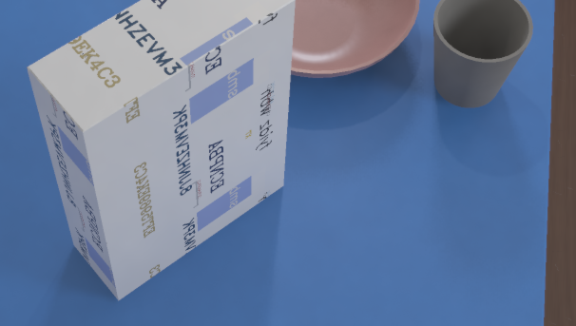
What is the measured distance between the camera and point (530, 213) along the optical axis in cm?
86.6

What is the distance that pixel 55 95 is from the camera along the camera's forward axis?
0.638 meters

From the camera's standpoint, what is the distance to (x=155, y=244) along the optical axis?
0.790 meters

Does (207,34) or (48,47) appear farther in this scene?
(48,47)

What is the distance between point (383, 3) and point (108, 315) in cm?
35.3

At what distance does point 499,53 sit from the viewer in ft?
3.008

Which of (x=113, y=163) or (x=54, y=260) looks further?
(x=54, y=260)

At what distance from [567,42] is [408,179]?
1.290 meters

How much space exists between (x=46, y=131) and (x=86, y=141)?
0.249 feet

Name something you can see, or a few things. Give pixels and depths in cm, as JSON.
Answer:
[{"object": "cup", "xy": [477, 35], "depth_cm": 92.0}, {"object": "box", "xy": [170, 117], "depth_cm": 68.0}]

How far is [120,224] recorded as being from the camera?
73.3 centimetres

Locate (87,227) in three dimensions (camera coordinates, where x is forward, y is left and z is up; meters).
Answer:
(0.759, 0.135, -0.044)

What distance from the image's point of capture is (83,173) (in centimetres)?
68.1

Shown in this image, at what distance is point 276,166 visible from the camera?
2.742 ft

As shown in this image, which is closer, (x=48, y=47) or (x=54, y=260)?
(x=54, y=260)

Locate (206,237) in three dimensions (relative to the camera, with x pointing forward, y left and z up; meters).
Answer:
(0.840, 0.061, -0.055)

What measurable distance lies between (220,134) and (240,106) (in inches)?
0.93

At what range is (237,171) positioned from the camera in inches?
31.35
